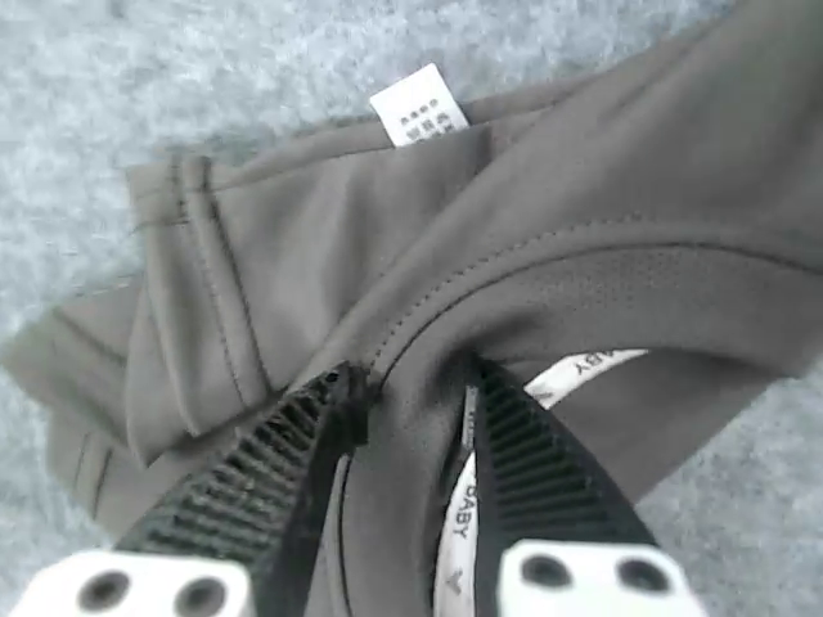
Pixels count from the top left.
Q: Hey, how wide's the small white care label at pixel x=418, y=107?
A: It measures about 0.6 in.
